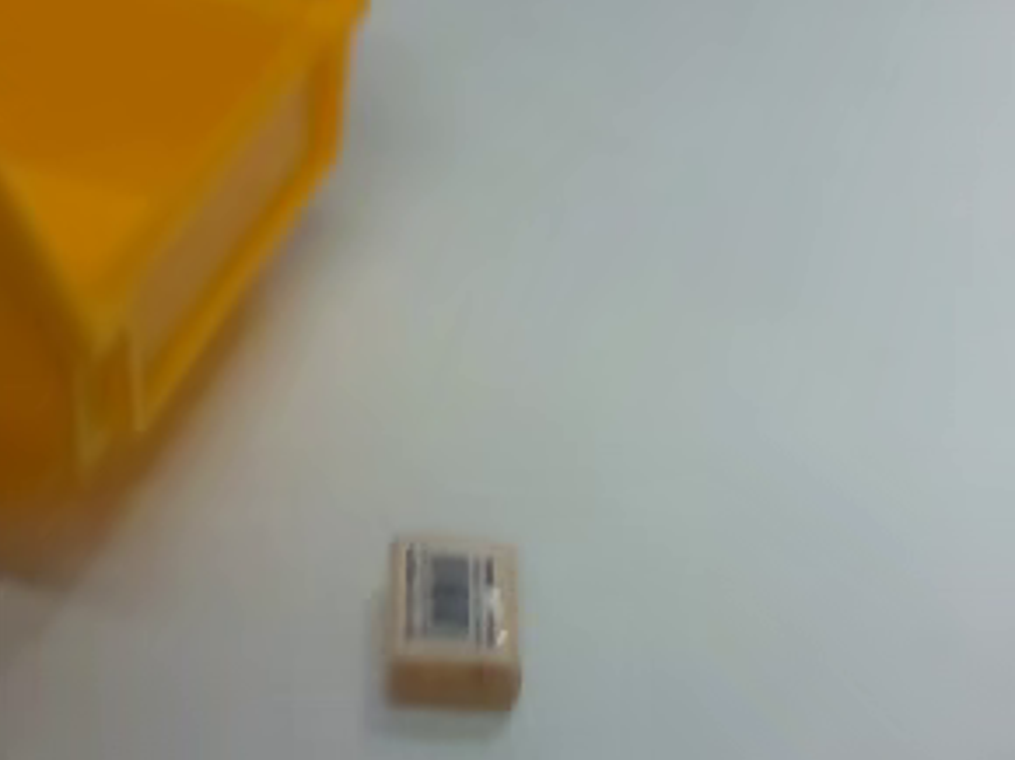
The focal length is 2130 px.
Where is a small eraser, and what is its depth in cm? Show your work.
Location: (449, 635)
Endpoints: (390, 623), (516, 623)
Size in pixels = 516 − 390 = 126 px
Actual size ≈ 2.2 cm
Depth = focal length × actual size / size in pixels = 2130 × 2.2 / 126 = 37.2 cm
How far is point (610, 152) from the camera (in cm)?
52.2
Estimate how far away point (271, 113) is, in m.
0.418
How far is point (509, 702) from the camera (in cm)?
36.8
